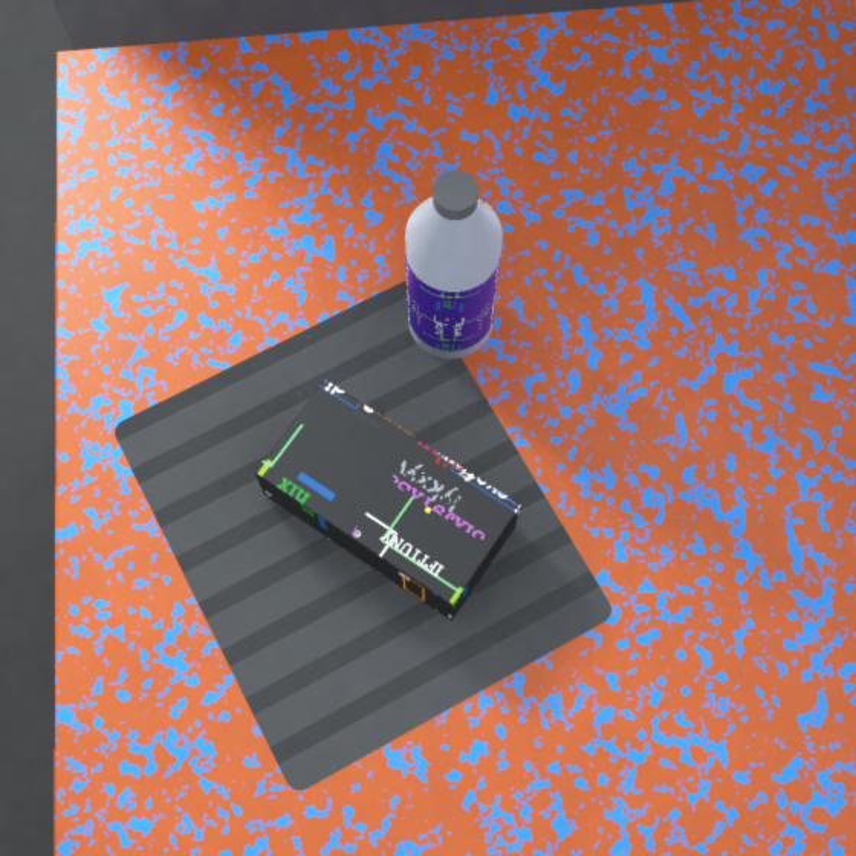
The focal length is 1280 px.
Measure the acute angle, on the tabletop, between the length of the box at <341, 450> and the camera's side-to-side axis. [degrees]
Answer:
About 34°
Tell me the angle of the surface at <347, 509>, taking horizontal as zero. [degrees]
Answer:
About 0°
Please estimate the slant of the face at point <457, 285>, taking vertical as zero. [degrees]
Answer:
About 1°
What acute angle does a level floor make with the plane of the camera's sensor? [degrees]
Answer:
About 20°
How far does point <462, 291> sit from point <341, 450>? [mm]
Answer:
About 143 mm
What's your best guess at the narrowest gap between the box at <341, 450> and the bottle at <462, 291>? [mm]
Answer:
About 80 mm
